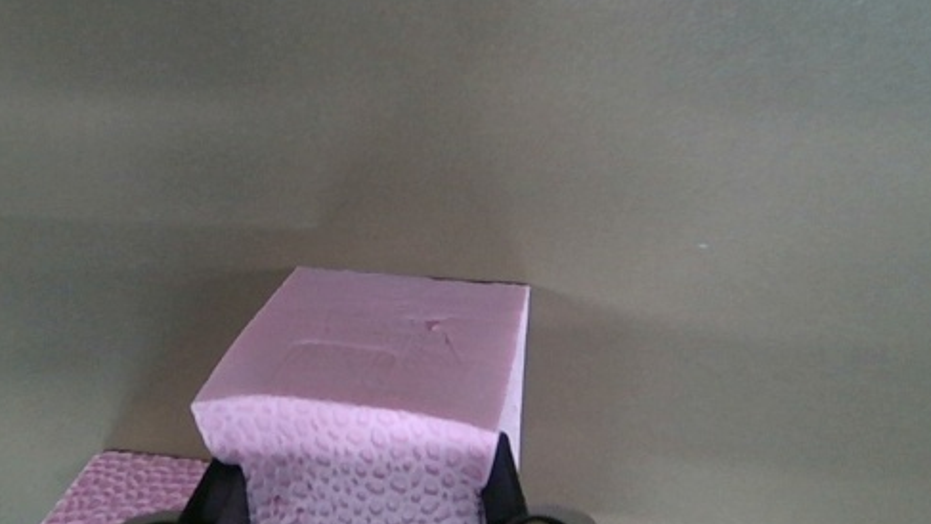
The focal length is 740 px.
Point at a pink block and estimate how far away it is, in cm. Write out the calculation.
Pixel: (364, 396)
Endpoints: (214, 454), (487, 476)
Size in the image = √((487 − 214)² + (476 − 454)²) = 274 px
True size ≈ 5.1 cm
Depth = focal length × true size / size in the image = 740 × 5.1 / 274 = 13.8 cm
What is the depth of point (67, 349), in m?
0.21
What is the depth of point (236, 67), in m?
0.17
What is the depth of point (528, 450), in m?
0.20
